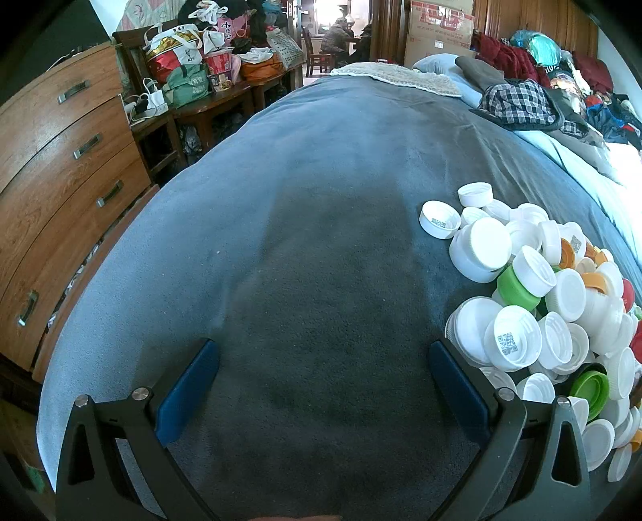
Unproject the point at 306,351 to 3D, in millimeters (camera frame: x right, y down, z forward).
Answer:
(-6, 34, 101)

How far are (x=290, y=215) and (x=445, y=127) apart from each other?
320 millimetres

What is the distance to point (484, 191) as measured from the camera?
16.3 centimetres

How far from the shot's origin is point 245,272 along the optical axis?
12.6cm

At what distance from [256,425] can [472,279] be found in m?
0.133

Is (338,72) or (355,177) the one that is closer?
(355,177)

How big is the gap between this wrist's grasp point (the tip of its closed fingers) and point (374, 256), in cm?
5.2

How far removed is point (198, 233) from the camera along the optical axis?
5.67 inches

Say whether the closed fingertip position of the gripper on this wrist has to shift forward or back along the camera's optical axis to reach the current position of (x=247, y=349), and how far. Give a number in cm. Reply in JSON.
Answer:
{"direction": "back", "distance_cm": 3.1}

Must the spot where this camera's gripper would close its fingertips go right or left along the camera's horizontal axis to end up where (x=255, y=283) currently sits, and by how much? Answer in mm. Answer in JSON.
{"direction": "left", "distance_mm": 33}

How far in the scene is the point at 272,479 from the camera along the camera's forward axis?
0.218ft

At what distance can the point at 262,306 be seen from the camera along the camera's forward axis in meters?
0.114

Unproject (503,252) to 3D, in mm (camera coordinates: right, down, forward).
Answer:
(100, -10, 108)

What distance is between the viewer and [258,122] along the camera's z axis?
0.877 ft

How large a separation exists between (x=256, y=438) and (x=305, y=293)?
0.071 m

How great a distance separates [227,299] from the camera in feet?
0.377

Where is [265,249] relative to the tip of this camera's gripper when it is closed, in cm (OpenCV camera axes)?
(-3.2, -4.7, 0.6)

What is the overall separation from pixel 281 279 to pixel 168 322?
0.063 metres

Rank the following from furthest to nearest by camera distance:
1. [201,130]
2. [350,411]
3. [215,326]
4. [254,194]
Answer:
1. [201,130]
2. [254,194]
3. [215,326]
4. [350,411]

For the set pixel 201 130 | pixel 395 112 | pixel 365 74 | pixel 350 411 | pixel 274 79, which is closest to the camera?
pixel 350 411

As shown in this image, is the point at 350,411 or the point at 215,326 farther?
the point at 215,326

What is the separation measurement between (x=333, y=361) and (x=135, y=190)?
0.875 metres

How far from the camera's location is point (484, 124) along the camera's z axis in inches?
15.49

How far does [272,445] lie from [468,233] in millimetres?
142

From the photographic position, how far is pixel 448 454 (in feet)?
0.230

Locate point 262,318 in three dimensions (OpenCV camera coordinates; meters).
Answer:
(-0.027, 0.022, 0.110)

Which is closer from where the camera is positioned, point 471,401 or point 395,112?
point 471,401
